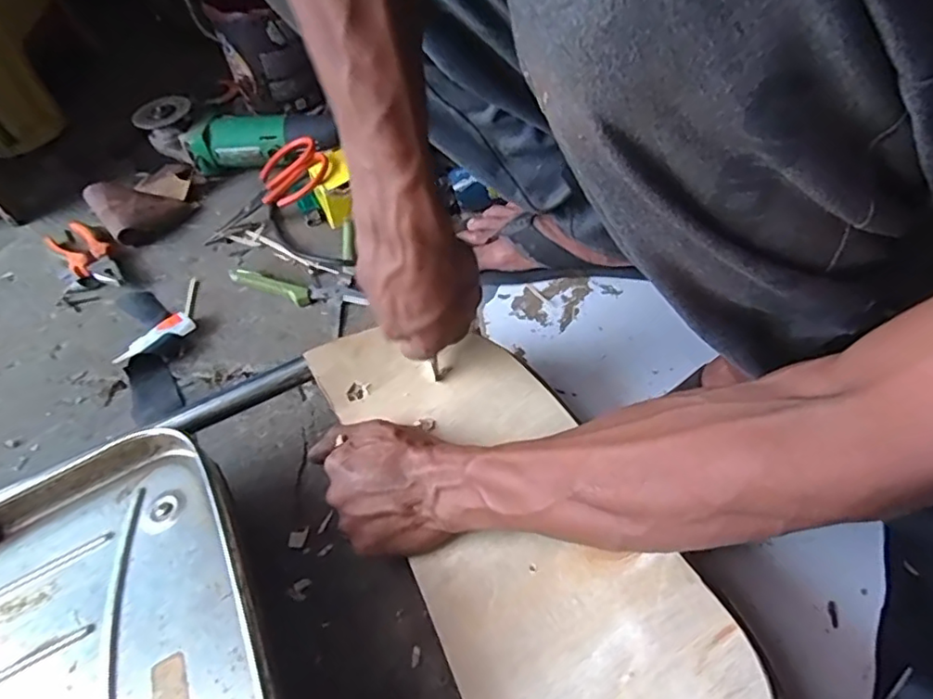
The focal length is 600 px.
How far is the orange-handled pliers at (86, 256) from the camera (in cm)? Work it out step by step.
Edges: (69, 222), (119, 285)
True size across the line of sight ≈ 9.5 cm
Size in the image = √((119 - 69)² + (285 - 222)²) = 80 px
Distance from the camera = focal length × true size / size in the image = 600 × 9.5 / 80 = 71.2 cm
